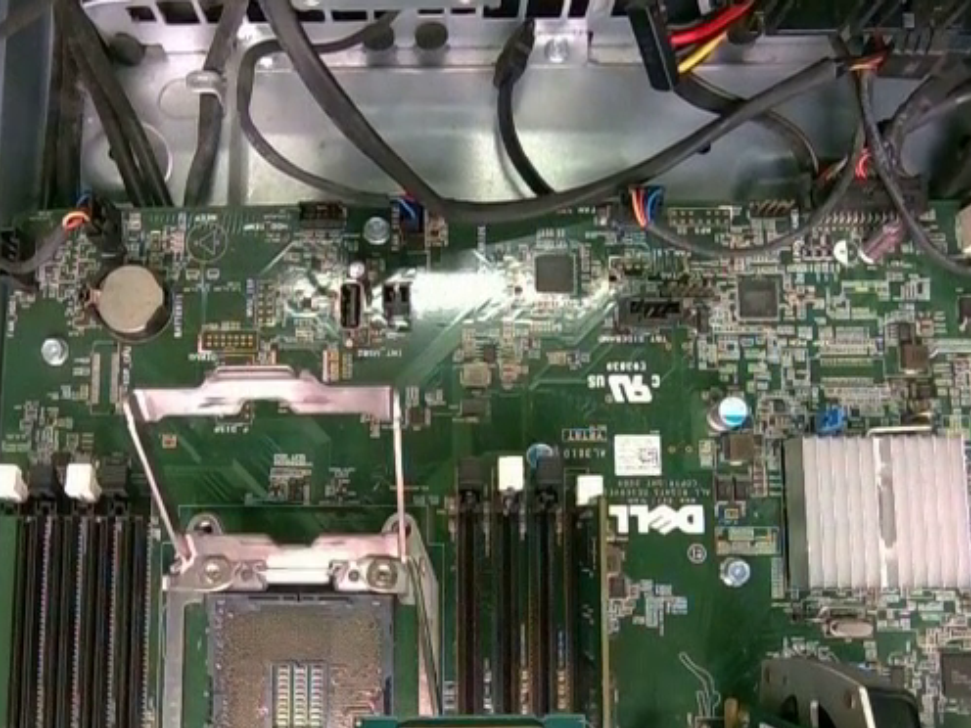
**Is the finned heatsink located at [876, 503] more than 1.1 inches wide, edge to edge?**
Yes

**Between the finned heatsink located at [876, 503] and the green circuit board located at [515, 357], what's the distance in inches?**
About 4.1 inches

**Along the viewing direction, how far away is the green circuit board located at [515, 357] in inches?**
About 8.7 inches

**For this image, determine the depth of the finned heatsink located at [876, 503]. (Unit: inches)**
About 8.1 inches

